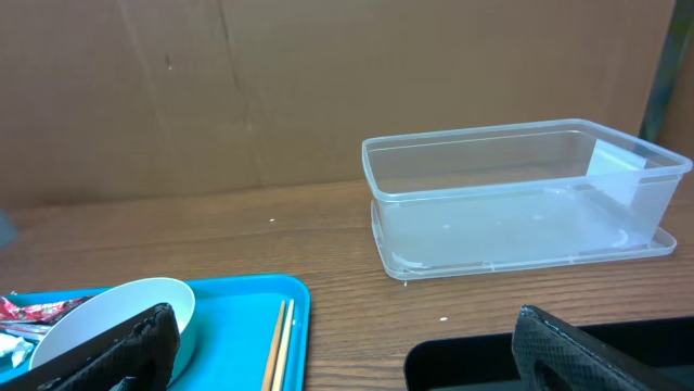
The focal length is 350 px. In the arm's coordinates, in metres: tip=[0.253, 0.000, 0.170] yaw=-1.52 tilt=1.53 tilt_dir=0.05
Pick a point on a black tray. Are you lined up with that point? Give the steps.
Black tray: at (451, 364)
Going straight down, the gripper lands: below the image
Gap right in the image ≈ 0.064 m
Gap up in the image ≈ 0.106 m
Image right, in the arm's axes = (cos(yaw), sin(yaw)) = (cos(-1.52), sin(-1.52)) = (0.051, -0.999)
Image up, in the arm's axes = (-sin(yaw), cos(yaw)) = (0.999, 0.051)
Move = gap right * image right + gap up * image up = 0.064 * (0.051, -0.999) + 0.106 * (0.999, 0.051) = (0.109, -0.059) m
Target = tip + move = (0.253, 0.000) + (0.109, -0.059) = (0.362, -0.059) m
Distance to move = sqrt(0.109^2 + (-0.059)^2) = 0.124 m
Lined up (within 0.02 m)? 0.124 >= 0.02, so no
